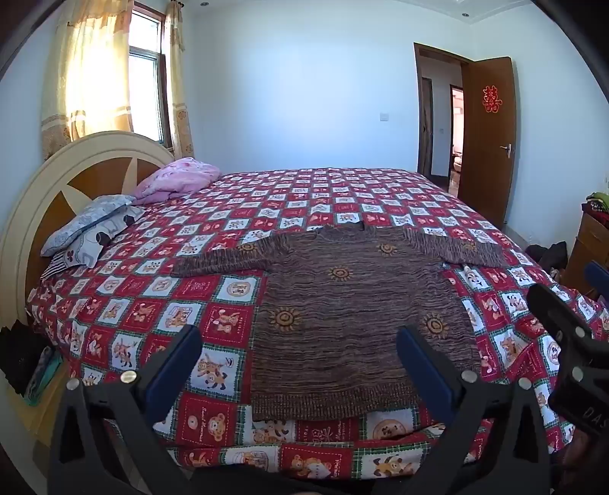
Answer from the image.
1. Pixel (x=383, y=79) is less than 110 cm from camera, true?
No
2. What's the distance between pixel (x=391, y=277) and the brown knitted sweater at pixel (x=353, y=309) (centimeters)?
12.5 cm
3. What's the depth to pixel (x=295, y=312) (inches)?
15.8 in
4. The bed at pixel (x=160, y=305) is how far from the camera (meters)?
0.415 m
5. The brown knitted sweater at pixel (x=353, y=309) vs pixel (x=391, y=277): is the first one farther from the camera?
No
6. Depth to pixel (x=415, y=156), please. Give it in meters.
2.256 m
